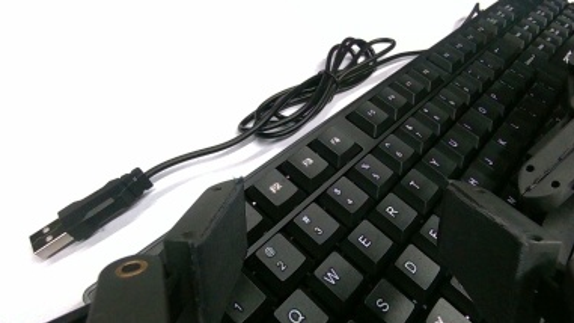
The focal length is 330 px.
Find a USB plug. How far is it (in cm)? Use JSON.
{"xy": [92, 212], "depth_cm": 12.5}
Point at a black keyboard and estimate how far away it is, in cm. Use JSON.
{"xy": [348, 296], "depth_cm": 11.0}
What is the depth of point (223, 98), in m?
0.189
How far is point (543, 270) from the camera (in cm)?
6.3
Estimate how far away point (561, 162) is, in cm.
13.4
